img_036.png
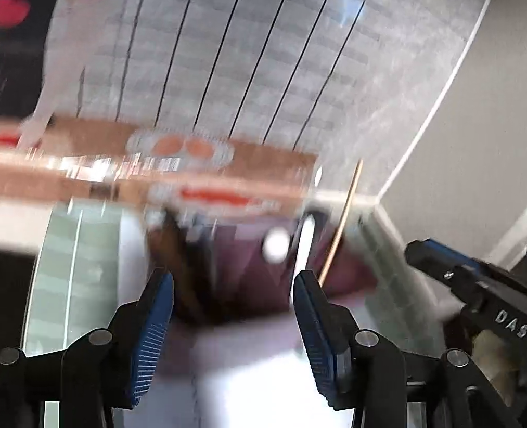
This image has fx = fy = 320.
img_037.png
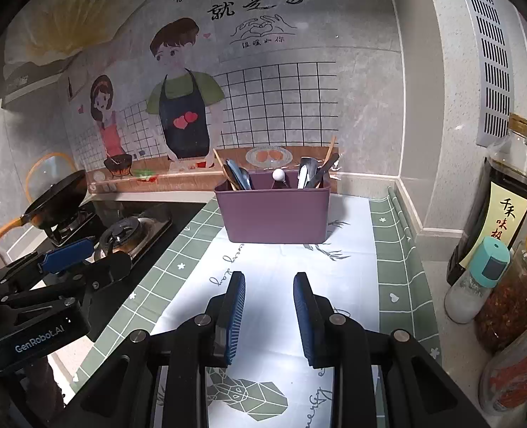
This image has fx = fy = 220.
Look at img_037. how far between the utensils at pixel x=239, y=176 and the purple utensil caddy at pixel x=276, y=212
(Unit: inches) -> About 3.8 in
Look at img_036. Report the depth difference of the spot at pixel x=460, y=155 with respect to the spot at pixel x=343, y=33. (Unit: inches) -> About 2.8 in
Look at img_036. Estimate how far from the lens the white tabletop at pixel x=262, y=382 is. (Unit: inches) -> About 10.8 in
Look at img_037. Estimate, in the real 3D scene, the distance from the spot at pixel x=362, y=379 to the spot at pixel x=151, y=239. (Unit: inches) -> About 18.4 in
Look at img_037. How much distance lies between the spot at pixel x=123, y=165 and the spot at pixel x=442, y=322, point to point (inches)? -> About 39.2 in
